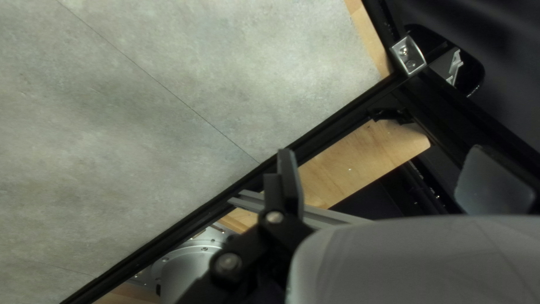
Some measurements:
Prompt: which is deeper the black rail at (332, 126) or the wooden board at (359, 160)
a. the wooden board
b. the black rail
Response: a

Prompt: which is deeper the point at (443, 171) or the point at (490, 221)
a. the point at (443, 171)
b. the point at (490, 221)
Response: a

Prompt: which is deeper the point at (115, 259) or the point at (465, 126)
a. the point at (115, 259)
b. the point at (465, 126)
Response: a

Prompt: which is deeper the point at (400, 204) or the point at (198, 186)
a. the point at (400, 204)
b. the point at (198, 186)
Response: a

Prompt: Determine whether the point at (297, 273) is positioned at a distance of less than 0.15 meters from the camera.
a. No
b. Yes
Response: b

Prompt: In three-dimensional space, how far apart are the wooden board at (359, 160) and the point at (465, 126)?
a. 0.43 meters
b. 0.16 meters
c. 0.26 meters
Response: b

